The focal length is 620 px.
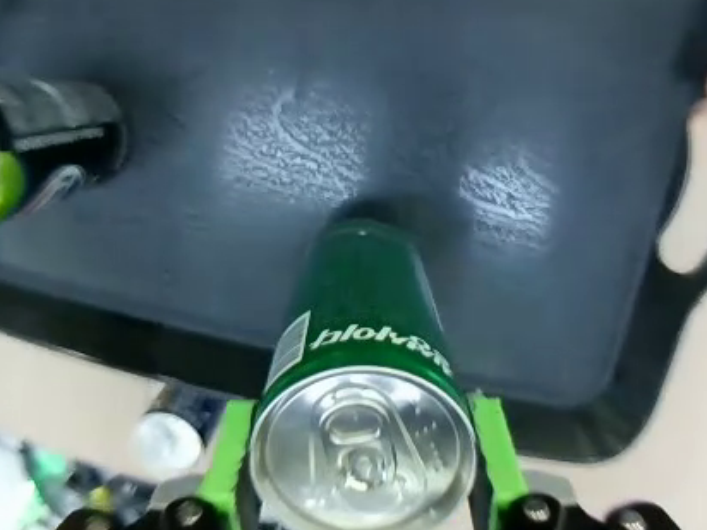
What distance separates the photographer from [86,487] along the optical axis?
0.73 m

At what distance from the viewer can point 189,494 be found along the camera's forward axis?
10.8 centimetres

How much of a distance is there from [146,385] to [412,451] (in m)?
0.47

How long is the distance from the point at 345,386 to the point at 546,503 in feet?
0.14

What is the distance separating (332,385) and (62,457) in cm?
76.8

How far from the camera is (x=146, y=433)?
40.5 centimetres

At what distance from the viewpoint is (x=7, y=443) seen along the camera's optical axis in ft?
2.43

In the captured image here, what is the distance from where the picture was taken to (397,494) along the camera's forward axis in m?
0.12

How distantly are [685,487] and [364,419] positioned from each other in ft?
1.83

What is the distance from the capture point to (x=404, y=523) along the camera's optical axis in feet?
0.39

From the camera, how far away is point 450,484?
0.12 m

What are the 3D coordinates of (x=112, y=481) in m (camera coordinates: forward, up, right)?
(0.744, -0.283, -0.315)

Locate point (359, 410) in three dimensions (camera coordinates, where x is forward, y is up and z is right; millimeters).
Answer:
(120, -28, 1)

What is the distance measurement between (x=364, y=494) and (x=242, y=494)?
2.4 cm

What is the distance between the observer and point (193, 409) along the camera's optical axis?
416mm

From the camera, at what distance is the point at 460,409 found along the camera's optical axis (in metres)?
0.12

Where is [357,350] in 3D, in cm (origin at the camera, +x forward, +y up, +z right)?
(12.6, -1.7, 0.1)
